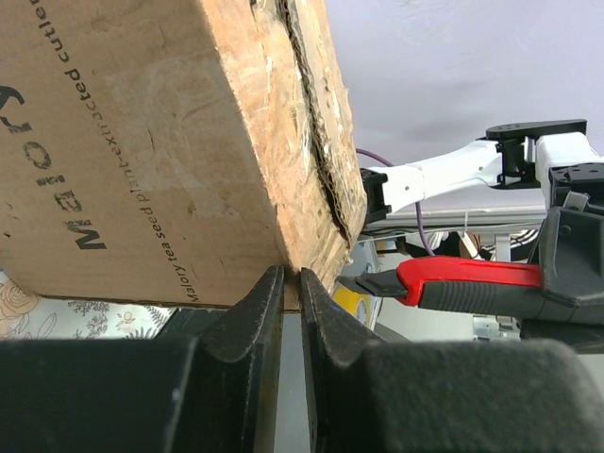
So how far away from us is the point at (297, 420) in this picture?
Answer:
60.0 centimeters, roughly.
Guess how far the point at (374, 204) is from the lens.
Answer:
The camera is 51.1 centimeters from the point at (374, 204).
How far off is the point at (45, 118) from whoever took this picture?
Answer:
Around 14.4 centimeters.
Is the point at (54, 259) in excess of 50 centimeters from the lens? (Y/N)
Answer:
N.
